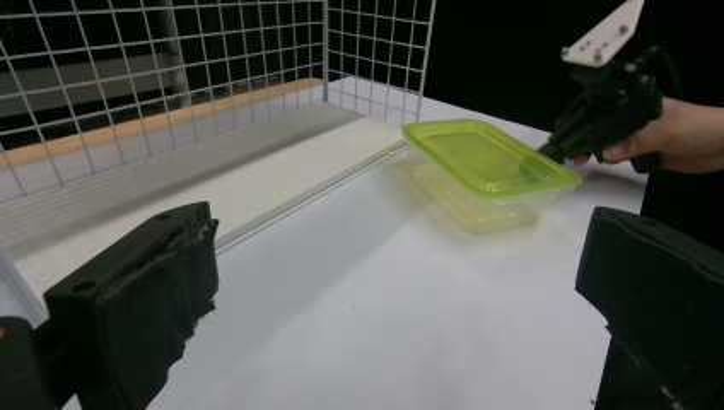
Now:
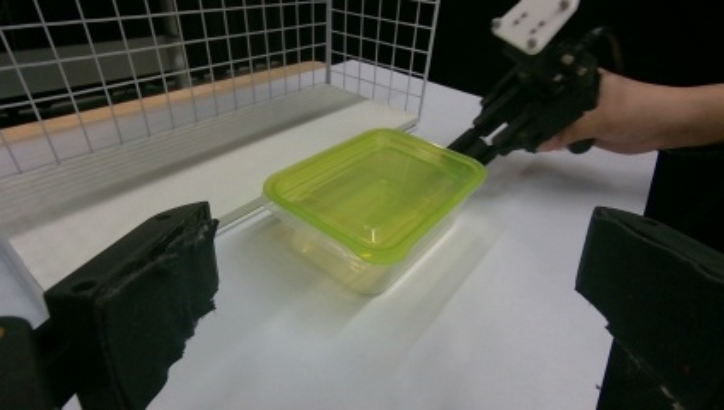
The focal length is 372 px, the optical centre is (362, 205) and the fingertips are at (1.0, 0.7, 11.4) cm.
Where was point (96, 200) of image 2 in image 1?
[98, 221]
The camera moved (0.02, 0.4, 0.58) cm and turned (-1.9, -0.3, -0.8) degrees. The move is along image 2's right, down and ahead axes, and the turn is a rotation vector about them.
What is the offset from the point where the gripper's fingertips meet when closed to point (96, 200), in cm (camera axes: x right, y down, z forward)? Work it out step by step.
Match in image 1: (98, 221)
Lens distortion: small
Without the rotation = (98, 221) rotated by (1.9, 0.3, 0.8) degrees = (101, 205)
Shift in x = 101 - 96 = 5 px, too small to triangulate
Estimated depth ≈ 27.6 cm
Right of the camera ≈ -19.9 cm
Down from the camera ≈ -0.3 cm
From the fingertips = (right, down, depth) - fingertips = (-19.9, -0.3, 27.6) - (1.0, 0.7, 11.4) = (-20.9, -1.0, 16.2) cm
Between the fingers? no
